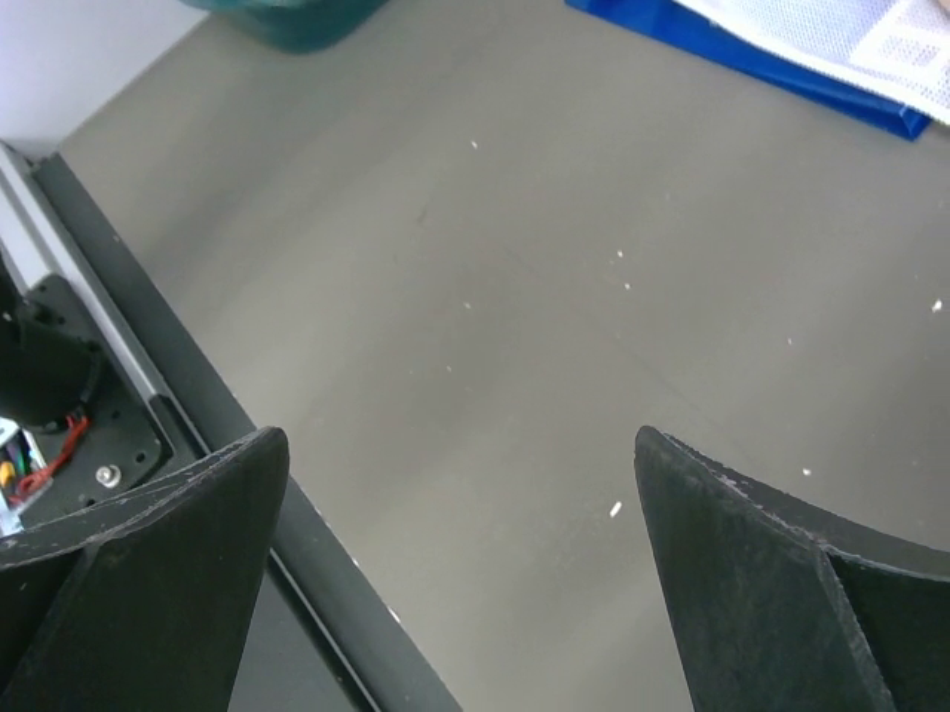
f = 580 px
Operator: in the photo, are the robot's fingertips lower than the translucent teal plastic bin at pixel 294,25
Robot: Yes.
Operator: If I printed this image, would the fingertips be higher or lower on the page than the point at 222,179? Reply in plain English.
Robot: In the image, the fingertips appear lower than the point at 222,179.
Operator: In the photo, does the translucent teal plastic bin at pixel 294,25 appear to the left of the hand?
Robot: yes
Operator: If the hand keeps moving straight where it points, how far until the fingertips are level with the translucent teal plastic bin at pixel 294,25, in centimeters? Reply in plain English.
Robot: Looking down the gripper's axis, the fingertips are behind the translucent teal plastic bin at pixel 294,25 by 39.6 centimeters.
